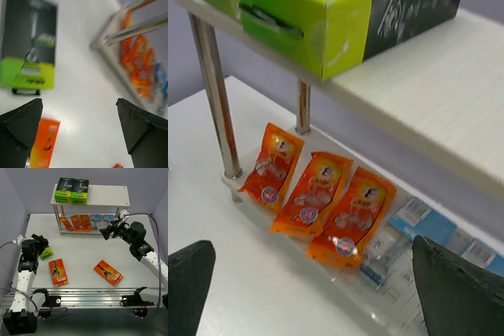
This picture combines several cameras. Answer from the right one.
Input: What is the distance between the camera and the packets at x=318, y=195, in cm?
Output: roughly 52.7 centimeters
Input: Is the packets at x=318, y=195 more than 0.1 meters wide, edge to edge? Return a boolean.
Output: false
